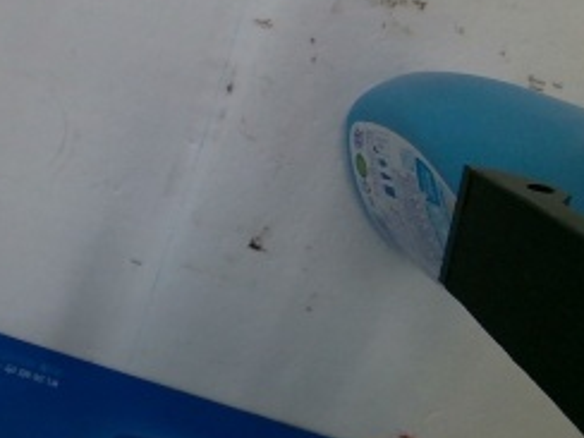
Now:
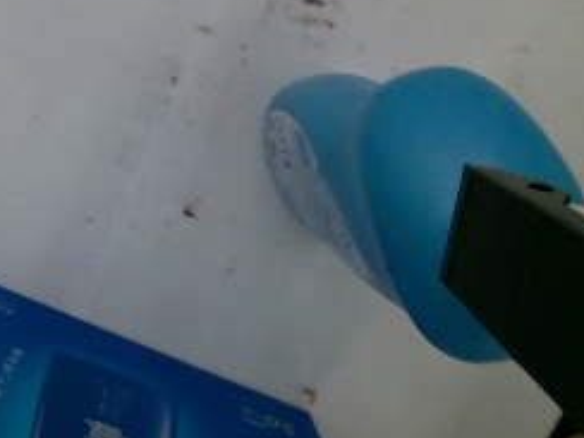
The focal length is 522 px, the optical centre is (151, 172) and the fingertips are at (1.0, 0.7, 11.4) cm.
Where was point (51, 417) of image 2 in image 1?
out of view
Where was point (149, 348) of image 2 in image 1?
[215, 401]
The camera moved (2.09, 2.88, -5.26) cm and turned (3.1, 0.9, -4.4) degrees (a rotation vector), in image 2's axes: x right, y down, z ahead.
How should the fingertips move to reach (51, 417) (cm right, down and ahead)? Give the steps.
Same point in image 1: out of view, so can't triangulate
Estimated depth ~ 21.5 cm
Right of the camera = (x - centre x) * depth / focal length = (51 - 151) * 21.5 / 522 = -4.1 cm
Down from the camera = (y - centre y) * depth / focal length = (417 - 172) * 21.5 / 522 = 10.1 cm
From the fingertips = (right, down, depth) - fingertips = (-4.1, 10.1, 21.5) - (1.0, 0.7, 11.4) = (-5.1, 9.4, 10.1) cm
Between the fingers? no
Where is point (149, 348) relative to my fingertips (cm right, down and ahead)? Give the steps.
Same point in image 1: (215, 401)
Lens distortion: small
Without the rotation = (215, 401) rotated by (-3.1, -0.9, 4.4) degrees = (189, 439)
Shift in y = 439 - 348 = 91 px
Pixels from centre = 439 - 172 = 267 px
Depth = (focal length * move down - pixels from centre * move ahead) / shift = (522 * 2.88 - 267 * (-5.26)) / 91 = (1503.36 - (-1404.42)) / 91 = 2907.78 / 91 = 32.0 cm
Right of the camera = (x - centre x) * depth / focal length = (149 - 151) * 32.0 / 522 = -0.1 cm
Down from the camera = (y - centre y) * depth / focal length = (348 - 172) * 32.0 / 522 = 10.8 cm
From the fingertips = (right, down, depth) - fingertips = (-0.1, 10.8, 32.0) - (1.0, 0.7, 11.4) = (-1.1, 10.1, 20.6) cm
Between the fingers? no
